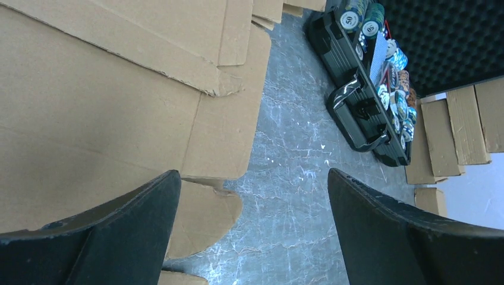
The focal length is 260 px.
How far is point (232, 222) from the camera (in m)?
0.217
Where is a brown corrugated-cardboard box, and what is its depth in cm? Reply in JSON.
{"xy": [447, 167], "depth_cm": 58.7}
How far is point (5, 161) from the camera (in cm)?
13.2
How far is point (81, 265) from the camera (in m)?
0.065
